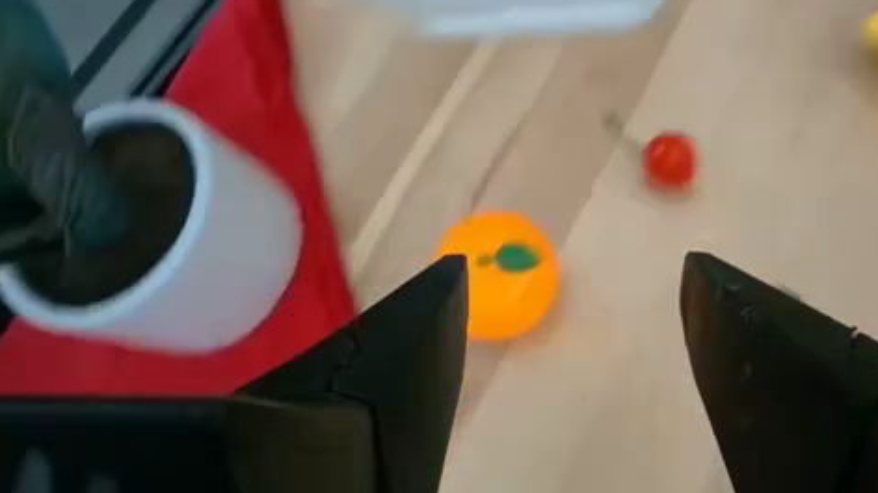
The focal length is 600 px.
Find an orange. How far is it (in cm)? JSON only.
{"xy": [505, 246], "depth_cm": 23.1}
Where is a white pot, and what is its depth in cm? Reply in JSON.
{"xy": [207, 294], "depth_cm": 24.4}
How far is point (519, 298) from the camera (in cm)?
22.8
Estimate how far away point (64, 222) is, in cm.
20.2
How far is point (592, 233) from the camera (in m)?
0.274
